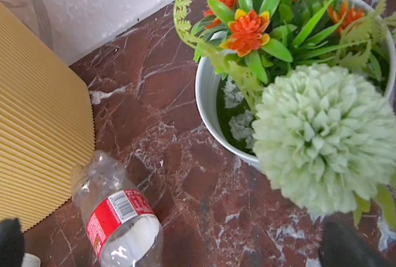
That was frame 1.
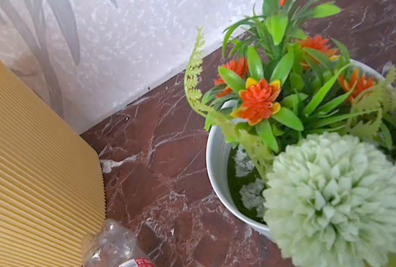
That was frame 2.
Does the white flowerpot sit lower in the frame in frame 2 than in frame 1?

yes

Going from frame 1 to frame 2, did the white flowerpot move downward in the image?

yes

